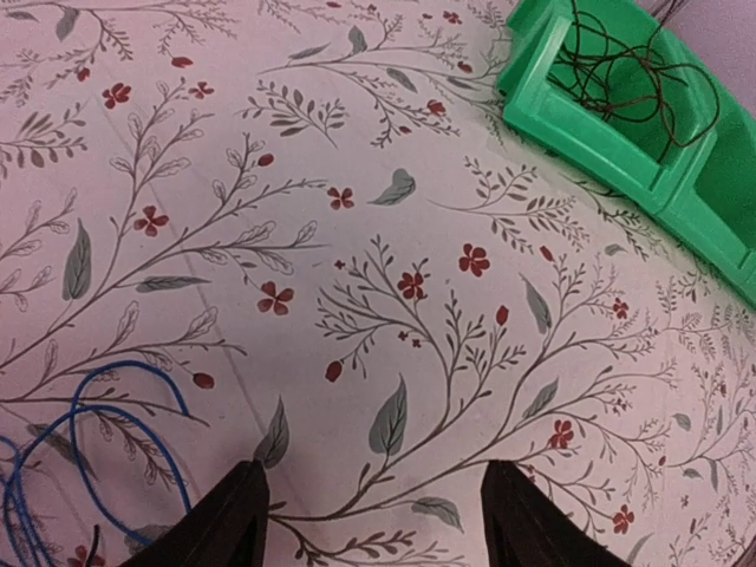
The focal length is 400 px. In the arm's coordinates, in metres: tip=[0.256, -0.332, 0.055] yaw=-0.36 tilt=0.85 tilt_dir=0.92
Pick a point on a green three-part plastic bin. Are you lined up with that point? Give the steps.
Green three-part plastic bin: at (683, 197)
Spot straight below the gripper: (333, 461)
Gap right in the picture ≈ 0.203 m
Gap up in the picture ≈ 0.132 m
Picture right, in the arm's axes = (cos(yaw), sin(yaw)) = (cos(-0.36), sin(-0.36)) = (0.936, -0.352)
Picture up, in the arm's axes = (-sin(yaw), cos(yaw)) = (0.352, 0.936)
Move = gap right × picture right + gap up × picture up = 0.203 × (0.936, -0.352) + 0.132 × (0.352, 0.936) = (0.236, 0.052) m
New position = tip + move = (0.256, -0.332) + (0.236, 0.052) = (0.492, -0.280) m
Distance to move = √(0.236² + 0.052²) = 0.242 m
Lined up (within 0.02 m)? 0.242 ≥ 0.02, so no
